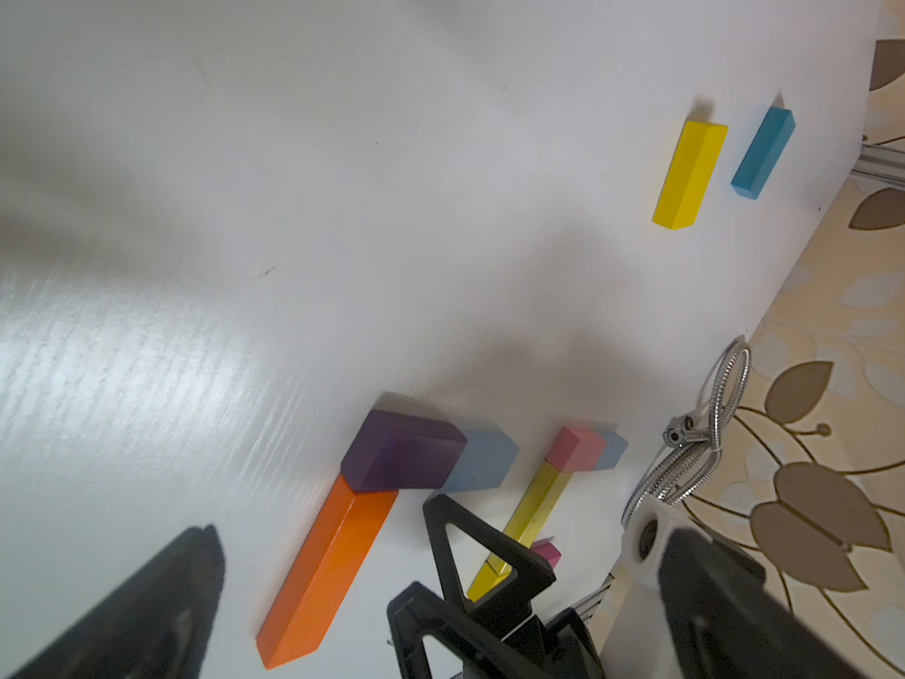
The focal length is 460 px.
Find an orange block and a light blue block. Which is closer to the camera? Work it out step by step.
Orange block: at (350, 518), depth ≈ 19.8 cm
Light blue block: at (777, 126), depth ≈ 34.4 cm
Comparison: 19.8 < 34.4
Answer: orange block
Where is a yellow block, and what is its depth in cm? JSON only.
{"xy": [700, 137], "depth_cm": 26.8}
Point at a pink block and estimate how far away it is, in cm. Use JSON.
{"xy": [577, 446], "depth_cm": 34.0}
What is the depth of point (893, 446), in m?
0.599
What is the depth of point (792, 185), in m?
0.472
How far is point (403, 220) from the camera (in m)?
0.166
